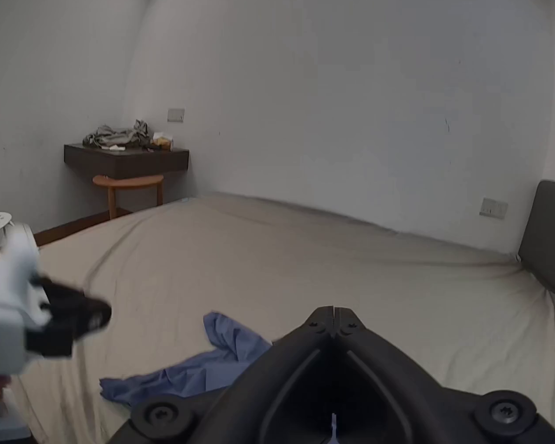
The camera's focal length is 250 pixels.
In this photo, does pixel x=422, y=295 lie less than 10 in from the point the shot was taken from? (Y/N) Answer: N.
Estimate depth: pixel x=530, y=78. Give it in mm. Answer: Roughly 728 mm.
